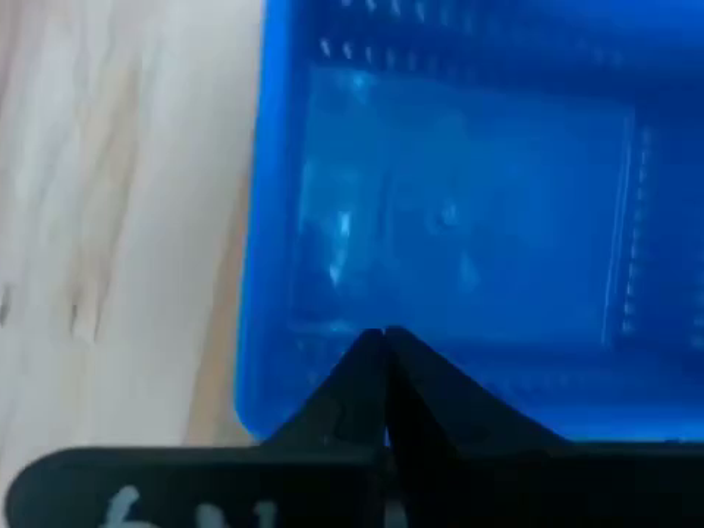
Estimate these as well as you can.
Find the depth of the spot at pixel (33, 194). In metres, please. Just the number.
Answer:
0.192
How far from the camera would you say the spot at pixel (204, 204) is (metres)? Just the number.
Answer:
0.209
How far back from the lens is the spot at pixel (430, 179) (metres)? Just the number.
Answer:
0.226
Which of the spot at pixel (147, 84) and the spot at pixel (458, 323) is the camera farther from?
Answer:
spot at pixel (458, 323)
